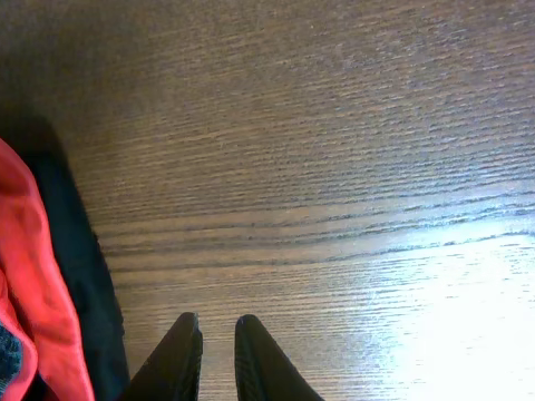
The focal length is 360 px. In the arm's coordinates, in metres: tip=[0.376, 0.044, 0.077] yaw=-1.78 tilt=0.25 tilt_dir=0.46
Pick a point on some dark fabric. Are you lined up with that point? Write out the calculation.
Dark fabric: pixel (77, 252)
Spot straight below the gripper: (244, 229)
Offset right in the picture: about -0.085 m
Offset up in the picture: about -0.014 m
Picture right, in the arm's axes = (cos(yaw), sin(yaw)) = (cos(-1.78), sin(-1.78)) = (-0.208, -0.978)
Picture up, in the arm's axes = (-sin(yaw), cos(yaw)) = (0.978, -0.208)
Move = offset right * picture right + offset up * picture up = -0.085 * (-0.208, -0.978) + (-0.014) * (0.978, -0.208) = (0.004, 0.086) m
New position = tip + move = (0.376, 0.044) + (0.004, 0.086) = (0.380, 0.130) m
Distance to move = sqrt(0.004^2 + 0.086^2) = 0.086 m
Lined up (within 0.02 m)? 0.086 >= 0.02, so no
